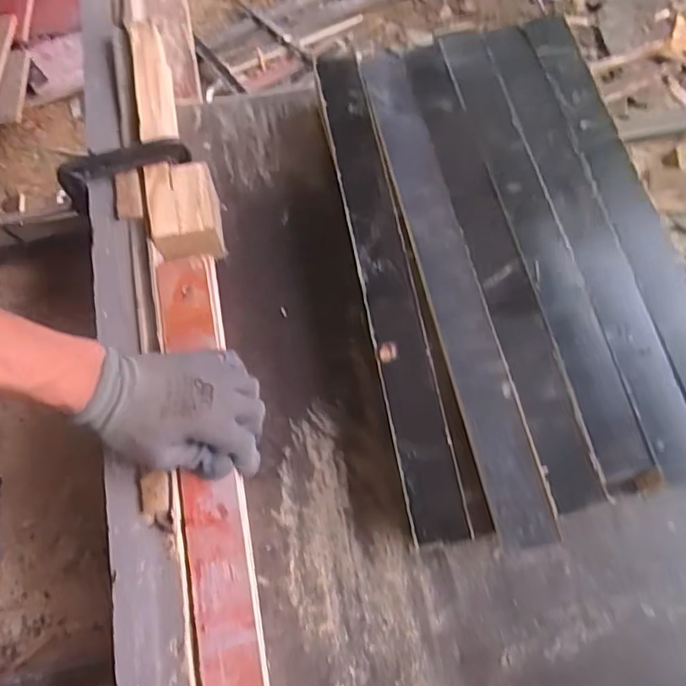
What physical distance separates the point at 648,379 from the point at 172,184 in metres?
0.49

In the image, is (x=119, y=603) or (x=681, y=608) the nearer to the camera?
(x=119, y=603)

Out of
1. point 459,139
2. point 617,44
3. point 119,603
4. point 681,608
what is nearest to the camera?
point 119,603

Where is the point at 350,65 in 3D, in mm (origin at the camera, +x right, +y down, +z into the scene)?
(8, -300, 594)

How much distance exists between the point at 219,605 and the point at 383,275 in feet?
1.04

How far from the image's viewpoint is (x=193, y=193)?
1.840ft

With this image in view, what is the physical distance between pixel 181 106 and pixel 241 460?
457mm

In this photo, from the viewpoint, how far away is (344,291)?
0.58 m

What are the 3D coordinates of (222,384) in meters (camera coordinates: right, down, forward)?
(-0.104, 0.036, 0.476)

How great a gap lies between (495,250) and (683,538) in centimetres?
31.4

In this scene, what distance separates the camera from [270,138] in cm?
65.6

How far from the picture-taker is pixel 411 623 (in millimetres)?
479

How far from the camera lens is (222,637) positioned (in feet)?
1.43

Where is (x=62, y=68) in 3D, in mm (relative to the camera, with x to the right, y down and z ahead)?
(-865, -847, 1693)

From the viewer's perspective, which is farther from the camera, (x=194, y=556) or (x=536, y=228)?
(x=536, y=228)

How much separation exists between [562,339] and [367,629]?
0.31 meters

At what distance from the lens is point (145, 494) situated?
1.503 ft

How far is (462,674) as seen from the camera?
1.534 ft

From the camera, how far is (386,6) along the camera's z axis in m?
1.63

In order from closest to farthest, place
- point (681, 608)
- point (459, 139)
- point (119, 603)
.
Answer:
point (119, 603), point (681, 608), point (459, 139)

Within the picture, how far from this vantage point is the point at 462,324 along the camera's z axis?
0.50 metres

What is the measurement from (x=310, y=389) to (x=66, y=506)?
0.30m

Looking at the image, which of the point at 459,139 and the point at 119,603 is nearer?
the point at 119,603
